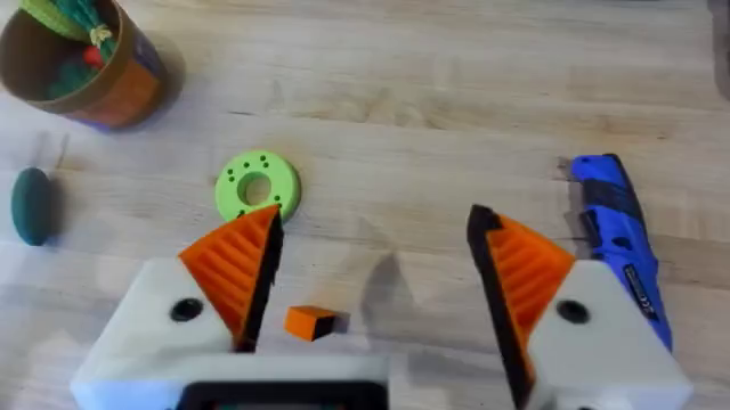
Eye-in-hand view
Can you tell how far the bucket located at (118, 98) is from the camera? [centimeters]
43.7
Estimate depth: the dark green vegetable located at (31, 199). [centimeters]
45.8
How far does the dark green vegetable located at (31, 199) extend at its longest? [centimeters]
8.7
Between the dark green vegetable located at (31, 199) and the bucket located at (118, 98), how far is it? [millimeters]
154
